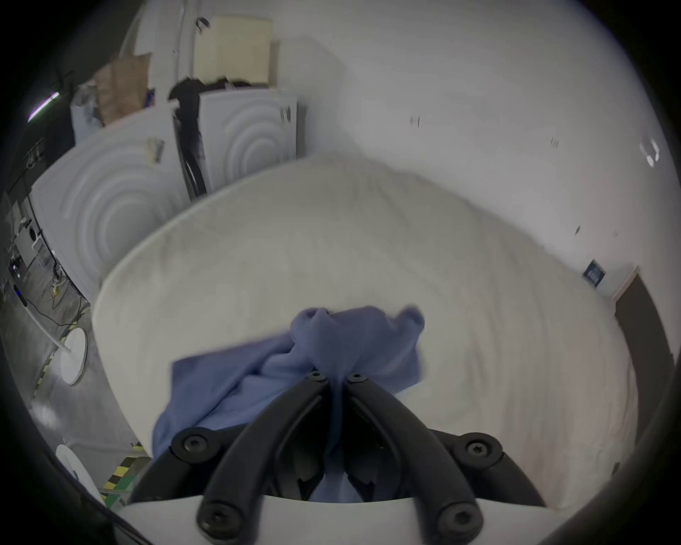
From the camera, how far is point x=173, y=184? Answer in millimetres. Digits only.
502
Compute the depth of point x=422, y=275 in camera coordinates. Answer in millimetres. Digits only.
370
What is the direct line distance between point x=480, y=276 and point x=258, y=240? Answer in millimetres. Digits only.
501
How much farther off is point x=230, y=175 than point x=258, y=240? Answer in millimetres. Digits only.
311
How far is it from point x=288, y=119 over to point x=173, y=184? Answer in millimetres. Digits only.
640
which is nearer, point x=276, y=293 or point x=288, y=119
point x=276, y=293
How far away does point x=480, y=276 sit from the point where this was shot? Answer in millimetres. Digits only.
400
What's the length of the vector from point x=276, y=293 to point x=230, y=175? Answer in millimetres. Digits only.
691
